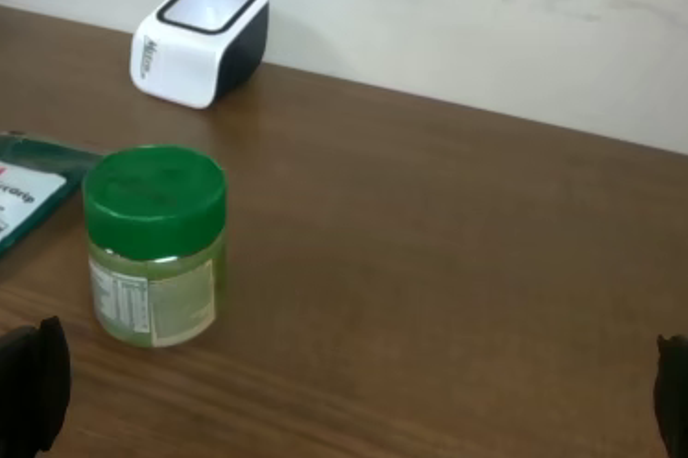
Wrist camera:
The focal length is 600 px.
Determine the physical width of the smooth green lid.
[A] 61 millimetres
[B] 34 millimetres
[C] 107 millimetres
[D] 190 millimetres

[A] 61 millimetres

